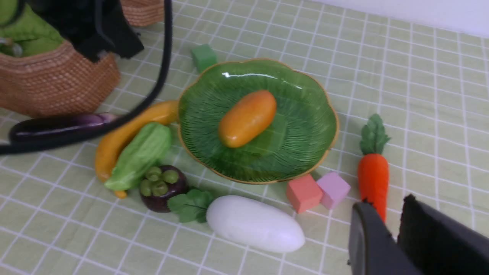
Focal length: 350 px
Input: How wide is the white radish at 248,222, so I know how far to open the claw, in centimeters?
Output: 5.4
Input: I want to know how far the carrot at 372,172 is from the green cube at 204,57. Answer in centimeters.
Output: 34.5
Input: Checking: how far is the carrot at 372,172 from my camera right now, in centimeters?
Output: 48.5
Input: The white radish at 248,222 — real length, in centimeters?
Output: 12.8
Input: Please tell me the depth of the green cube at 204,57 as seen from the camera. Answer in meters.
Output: 0.619
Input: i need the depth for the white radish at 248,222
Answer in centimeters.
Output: 42.7
